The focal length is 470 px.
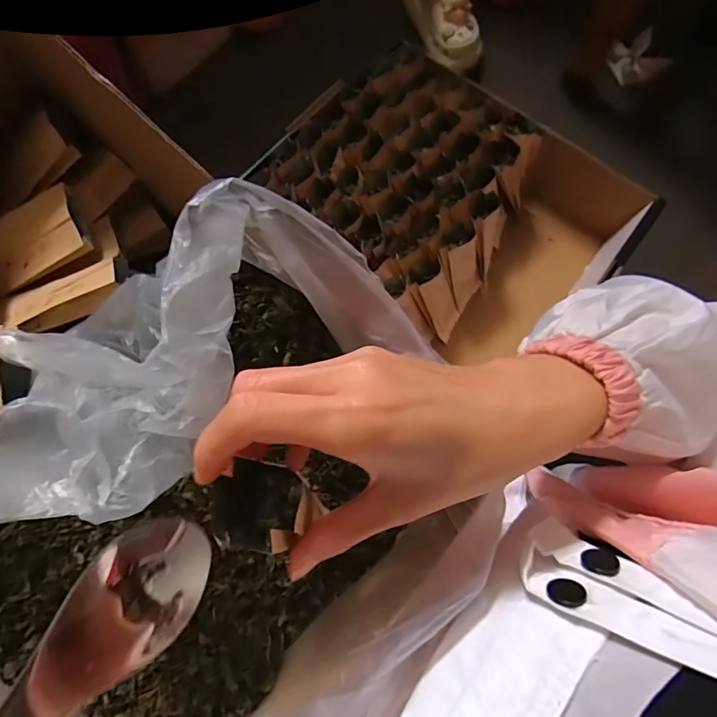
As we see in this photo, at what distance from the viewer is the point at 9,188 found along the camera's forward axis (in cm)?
33.9

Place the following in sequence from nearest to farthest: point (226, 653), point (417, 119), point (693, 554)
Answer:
point (693, 554) < point (226, 653) < point (417, 119)

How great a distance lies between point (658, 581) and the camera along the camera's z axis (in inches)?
7.91

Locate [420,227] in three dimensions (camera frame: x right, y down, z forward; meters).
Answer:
(0.069, -0.145, 0.525)

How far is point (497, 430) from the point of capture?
195 millimetres

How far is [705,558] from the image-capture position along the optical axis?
197mm

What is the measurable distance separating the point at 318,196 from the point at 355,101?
12.8cm

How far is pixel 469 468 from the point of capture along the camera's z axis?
0.191 meters

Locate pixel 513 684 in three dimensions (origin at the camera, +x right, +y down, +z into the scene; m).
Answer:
(0.065, 0.137, 0.199)

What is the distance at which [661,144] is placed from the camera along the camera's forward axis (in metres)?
1.021

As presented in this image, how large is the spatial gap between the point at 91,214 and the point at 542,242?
507 mm

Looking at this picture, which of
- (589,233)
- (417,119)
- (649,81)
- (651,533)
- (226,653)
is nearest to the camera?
(651,533)

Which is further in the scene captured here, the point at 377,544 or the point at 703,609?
the point at 377,544

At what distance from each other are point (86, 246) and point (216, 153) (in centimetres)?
90.1

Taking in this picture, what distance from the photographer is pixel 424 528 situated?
10.11 inches

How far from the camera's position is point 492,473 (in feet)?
0.641

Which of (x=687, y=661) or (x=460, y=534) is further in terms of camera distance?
(x=460, y=534)

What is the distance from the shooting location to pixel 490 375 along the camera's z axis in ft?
0.695

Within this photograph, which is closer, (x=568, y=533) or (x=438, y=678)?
(x=438, y=678)

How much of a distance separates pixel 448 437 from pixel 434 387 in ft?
0.071

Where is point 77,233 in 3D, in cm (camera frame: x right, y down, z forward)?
(-18.4, -8.2, 31.0)

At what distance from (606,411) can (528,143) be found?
412 mm

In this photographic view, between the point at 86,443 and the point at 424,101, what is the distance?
53.0 centimetres
